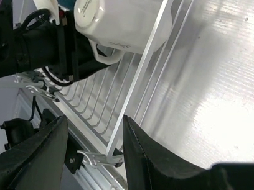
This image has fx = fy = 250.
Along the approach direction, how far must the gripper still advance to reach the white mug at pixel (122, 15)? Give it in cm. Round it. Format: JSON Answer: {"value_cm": 16}
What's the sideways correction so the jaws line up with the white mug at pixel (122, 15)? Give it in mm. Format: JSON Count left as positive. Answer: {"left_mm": -27}
